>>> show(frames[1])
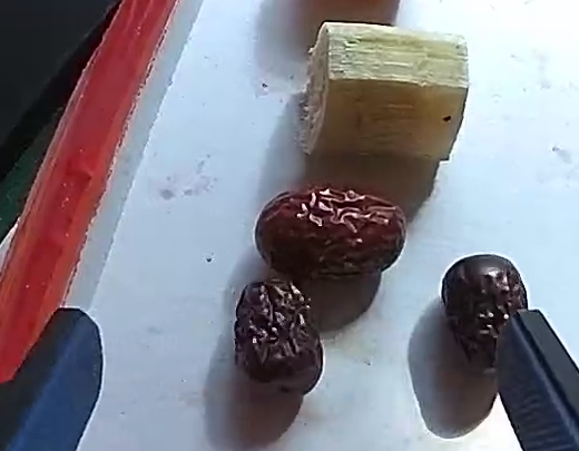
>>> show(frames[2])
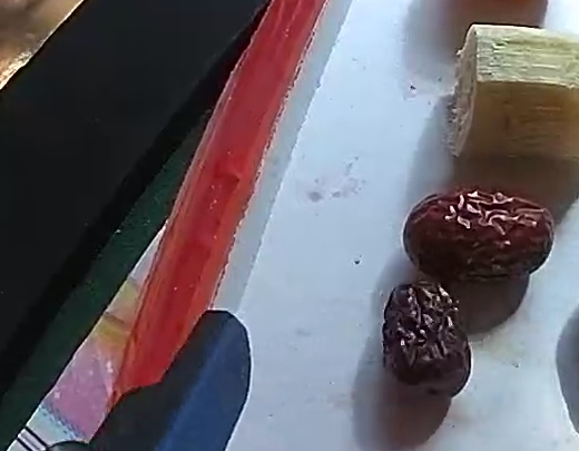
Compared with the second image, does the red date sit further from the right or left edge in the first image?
Right
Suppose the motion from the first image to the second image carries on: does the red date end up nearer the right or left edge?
Right
